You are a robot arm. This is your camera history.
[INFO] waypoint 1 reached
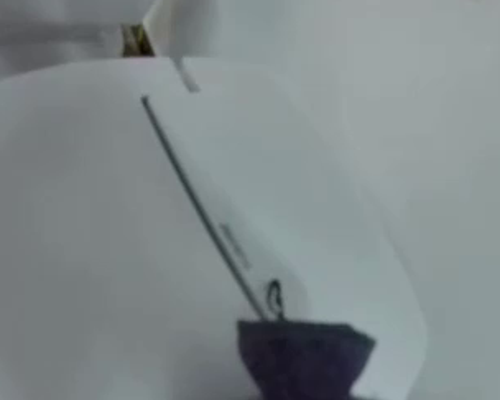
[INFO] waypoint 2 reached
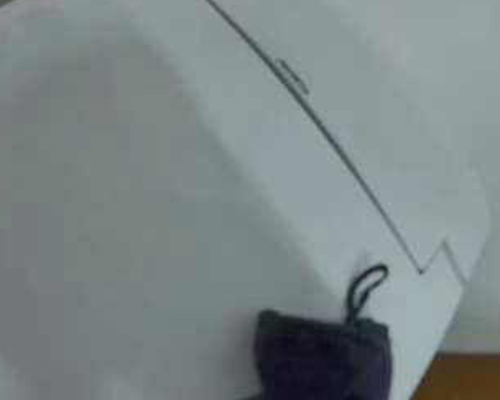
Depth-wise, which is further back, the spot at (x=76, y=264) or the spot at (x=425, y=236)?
spot at (x=425, y=236)
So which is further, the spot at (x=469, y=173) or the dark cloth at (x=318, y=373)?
spot at (x=469, y=173)
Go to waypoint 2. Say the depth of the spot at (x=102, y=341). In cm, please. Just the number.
8.2
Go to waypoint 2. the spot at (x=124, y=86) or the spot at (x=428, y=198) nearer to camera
spot at (x=124, y=86)
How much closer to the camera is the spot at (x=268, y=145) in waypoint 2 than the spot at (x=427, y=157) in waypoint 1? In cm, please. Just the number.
15.9
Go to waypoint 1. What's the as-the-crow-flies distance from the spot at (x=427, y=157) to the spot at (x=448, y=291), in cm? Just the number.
21.1
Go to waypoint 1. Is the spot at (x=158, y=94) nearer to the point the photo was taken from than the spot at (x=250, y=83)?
yep
